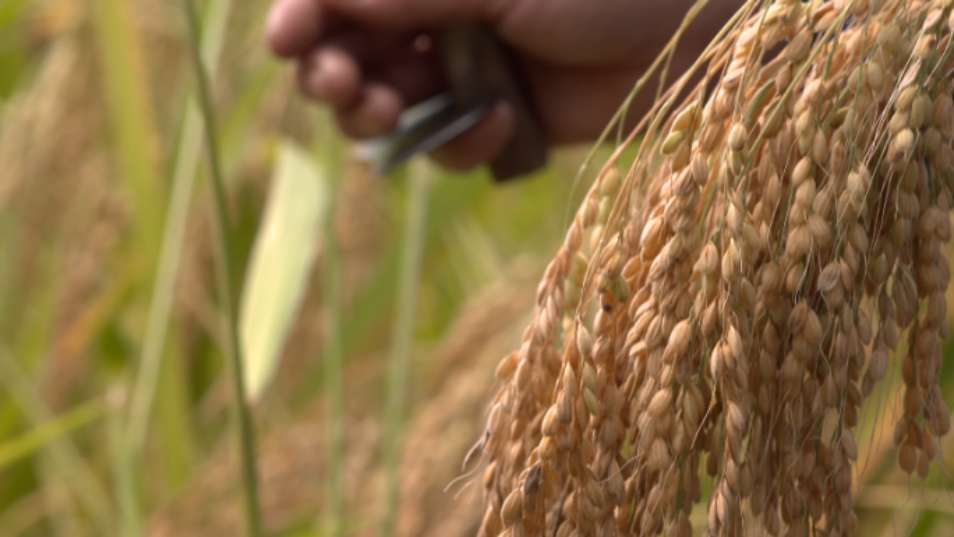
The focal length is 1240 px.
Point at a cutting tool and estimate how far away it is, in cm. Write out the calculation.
Position in the image: (469, 106)
Edges: (373, 162), (519, 77)
Size in the image = √((519 - 373)² + (162 - 77)²) = 169 px
Actual size ≈ 8.1 cm
Depth = focal length × actual size / size in the image = 1240 × 8.1 / 169 = 59.4 cm
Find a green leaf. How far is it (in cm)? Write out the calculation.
Position in the image: (281, 262)
Edges: (250, 399), (303, 151)
Size in the image = √((303 - 250)² + (399 - 151)²) = 254 px
Actual size ≈ 12.8 cm
Depth = focal length × actual size / size in the image = 1240 × 12.8 / 254 = 62.5 cm
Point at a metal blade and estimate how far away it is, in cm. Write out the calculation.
Position in the image: (426, 130)
Edges: (371, 159), (495, 98)
Size in the image = √((495 - 371)² + (159 - 98)²) = 138 px
Actual size ≈ 6.5 cm
Depth = focal length × actual size / size in the image = 1240 × 6.5 / 138 = 58.4 cm
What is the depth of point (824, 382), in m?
0.375
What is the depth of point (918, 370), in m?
0.382
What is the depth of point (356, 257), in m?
0.853
